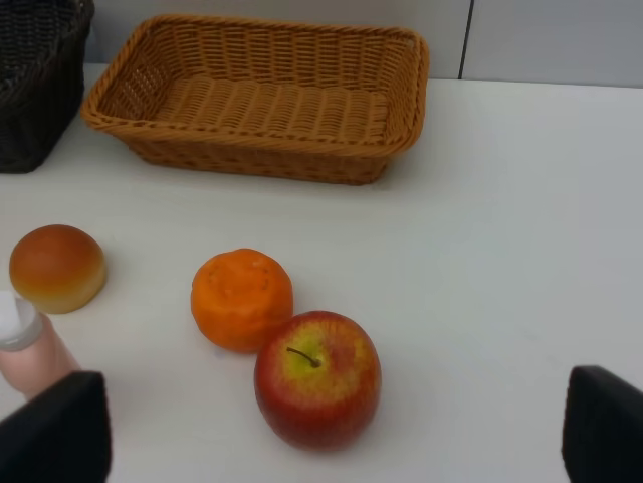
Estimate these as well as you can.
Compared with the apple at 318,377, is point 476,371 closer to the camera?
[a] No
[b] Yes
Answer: [a] No
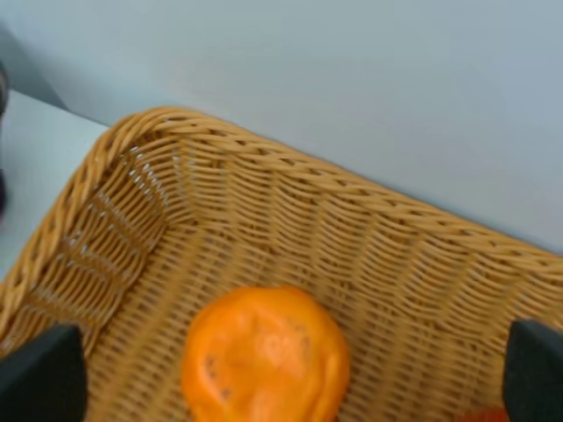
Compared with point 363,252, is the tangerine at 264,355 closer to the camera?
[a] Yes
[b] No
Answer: [a] Yes
